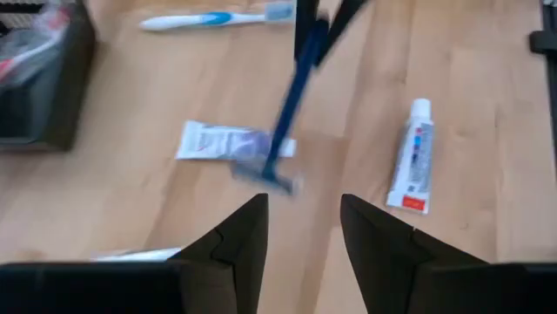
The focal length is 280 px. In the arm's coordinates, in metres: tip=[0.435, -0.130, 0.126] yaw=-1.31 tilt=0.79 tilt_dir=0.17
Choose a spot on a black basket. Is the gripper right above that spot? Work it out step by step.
Black basket: pixel (58, 98)
Going straight down, the gripper lands at: (280, 250)
Error right in the picture ≈ -0.172 m
Error up in the picture ≈ 0.101 m
Picture right, in the arm's axes = (cos(yaw), sin(yaw)) = (cos(-1.31), sin(-1.31)) = (0.258, -0.966)
Picture up, in the arm's axes = (-sin(yaw), cos(yaw)) = (0.966, 0.258)
Move = error right × picture right + error up × picture up = -0.172 × (0.258, -0.966) + 0.101 × (0.966, 0.258) = (0.053, 0.192) m
Target = tip + move = (0.435, -0.130) + (0.053, 0.192) = (0.488, 0.062) m
Distance to move = √(0.053² + 0.192²) = 0.199 m
Lined up (within 0.02 m)? 0.199 ≥ 0.02, so no
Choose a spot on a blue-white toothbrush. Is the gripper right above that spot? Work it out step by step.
Blue-white toothbrush: pixel (161, 25)
Going straight down, the gripper lands at: (280, 250)
Error right in the picture ≈ -0.123 m
Error up in the picture ≈ 0.213 m
Picture right, in the arm's axes = (cos(yaw), sin(yaw)) = (cos(-1.31), sin(-1.31)) = (0.258, -0.966)
Picture up, in the arm's axes = (-sin(yaw), cos(yaw)) = (0.966, 0.258)
Move = error right × picture right + error up × picture up = -0.123 × (0.258, -0.966) + 0.213 × (0.966, 0.258) = (0.174, 0.174) m
Target = tip + move = (0.435, -0.130) + (0.174, 0.174) = (0.609, 0.044) m
Distance to move = √(0.174² + 0.174²) = 0.246 m
Lined up (within 0.02 m)? 0.246 ≥ 0.02, so no
